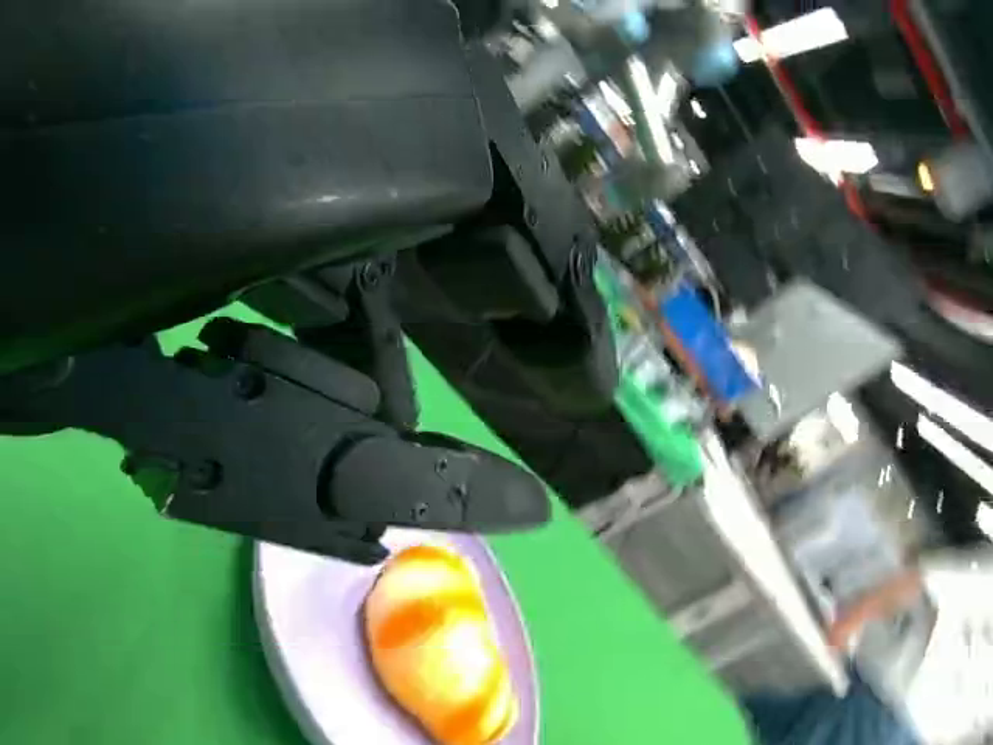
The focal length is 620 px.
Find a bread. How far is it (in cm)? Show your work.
Location: (439, 663)
Endpoints: (376, 671), (492, 631)
Size in pixels = √((492 - 376)² + (671 - 631)²) = 123 px
Real size ≈ 5.9 cm
Distance from the camera = focal length · real size / size in pixels = 620 · 5.9 / 123 = 29.7 cm
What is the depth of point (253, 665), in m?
0.247
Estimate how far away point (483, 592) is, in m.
0.399
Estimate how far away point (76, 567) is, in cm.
21.4
